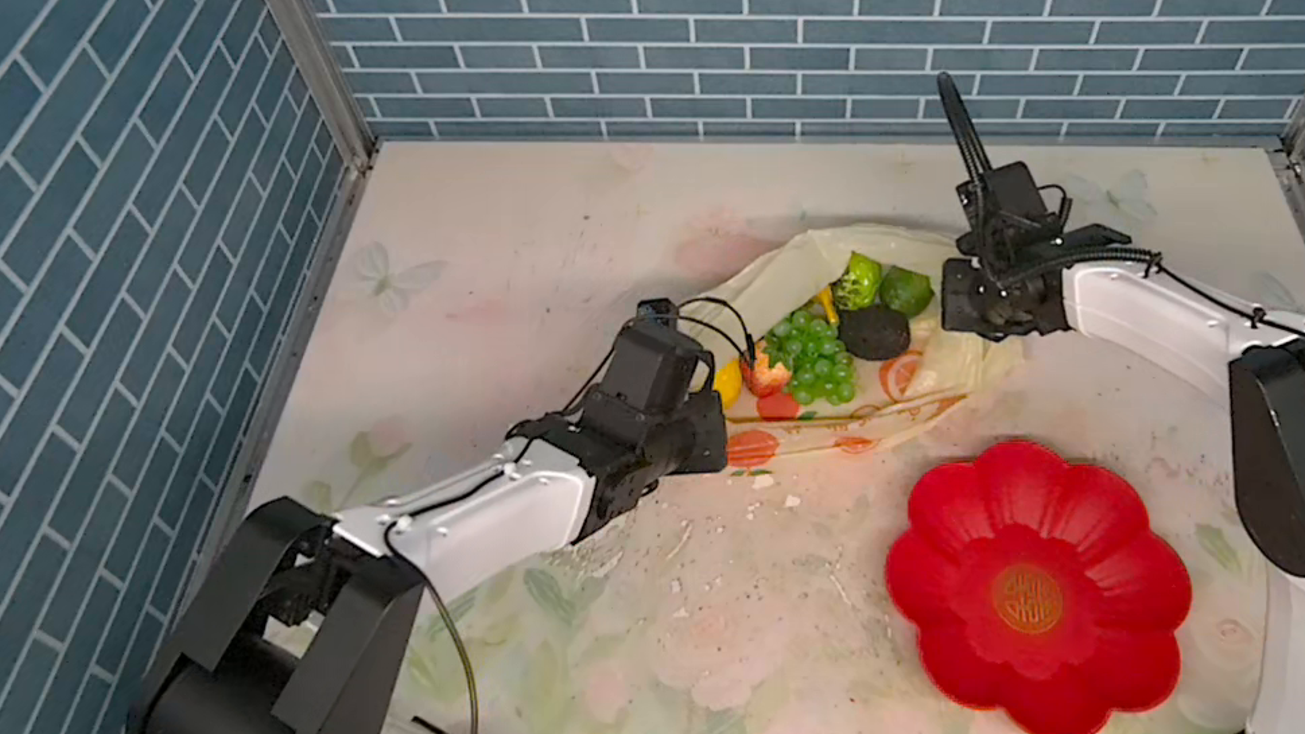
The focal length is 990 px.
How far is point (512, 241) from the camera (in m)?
1.139
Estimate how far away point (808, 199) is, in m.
1.188
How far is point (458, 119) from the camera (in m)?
1.249
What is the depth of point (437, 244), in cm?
113.2
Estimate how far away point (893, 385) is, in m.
1.014
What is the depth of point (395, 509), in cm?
51.9
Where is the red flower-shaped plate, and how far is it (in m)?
(1034, 586), 0.880 m
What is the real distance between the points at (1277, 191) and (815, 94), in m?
0.575
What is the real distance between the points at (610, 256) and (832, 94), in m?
0.336
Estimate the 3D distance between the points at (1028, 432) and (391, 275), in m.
0.710
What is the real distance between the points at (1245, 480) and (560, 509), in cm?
40.4
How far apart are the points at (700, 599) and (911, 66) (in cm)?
64.8
